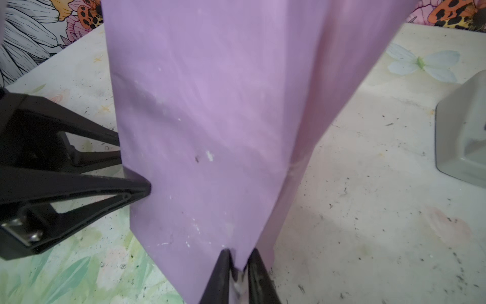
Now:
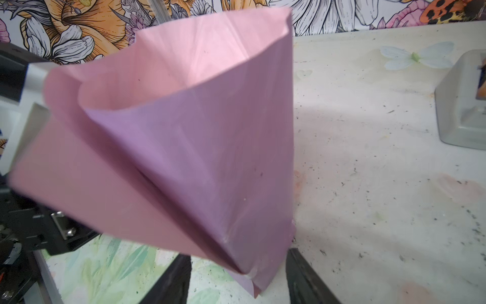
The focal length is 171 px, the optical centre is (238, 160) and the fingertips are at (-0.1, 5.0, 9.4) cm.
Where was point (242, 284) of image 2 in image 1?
out of view
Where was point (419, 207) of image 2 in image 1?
[407, 244]
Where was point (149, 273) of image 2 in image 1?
[88, 298]
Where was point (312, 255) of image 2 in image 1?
[289, 291]
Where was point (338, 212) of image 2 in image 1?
[322, 240]
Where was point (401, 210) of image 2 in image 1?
[389, 245]
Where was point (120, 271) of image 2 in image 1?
[48, 292]
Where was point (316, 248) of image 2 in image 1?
[294, 282]
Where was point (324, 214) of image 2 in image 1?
[307, 241]
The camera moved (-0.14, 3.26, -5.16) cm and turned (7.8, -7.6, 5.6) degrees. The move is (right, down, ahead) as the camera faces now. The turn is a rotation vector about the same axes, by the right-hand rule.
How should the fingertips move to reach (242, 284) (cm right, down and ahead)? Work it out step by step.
In image 1: out of view, so can't triangulate
Estimated depth ≈ 18.5 cm
Right of the camera ≈ 0.4 cm
Down from the camera ≈ 12.5 cm
From the fingertips = (right, down, depth) − fingertips = (0.4, 12.5, 18.5) − (-0.1, 5.0, 9.4) = (0.5, 7.5, 9.1) cm
Is that point where the fingertips would close? no
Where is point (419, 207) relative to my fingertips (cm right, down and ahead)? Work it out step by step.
In image 1: (407, 244)
Lens distortion: small
Corrected for the turn = (407, 244) rotated by (-7.8, 7.6, -5.6) degrees = (489, 270)
Parallax in x = 489 − 419 = 70 px
Pixels from centre = 489 − 238 = 251 px
Depth = (focal length × move right − pixels from centre × move ahead) / parallax = (171 × (-0.14) − 251 × (-5.16)) / 70 = (-23.94 − (-1295.16)) / 70 = 1271.22 / 70 = 18.2 cm
Right of the camera ≈ 19.5 cm
Down from the camera ≈ 4.6 cm
From the fingertips = (right, down, depth) − fingertips = (19.5, 4.6, 18.2) − (-0.1, 5.0, 9.4) = (19.6, -0.4, 8.8) cm
Is that point where the fingertips would close? no
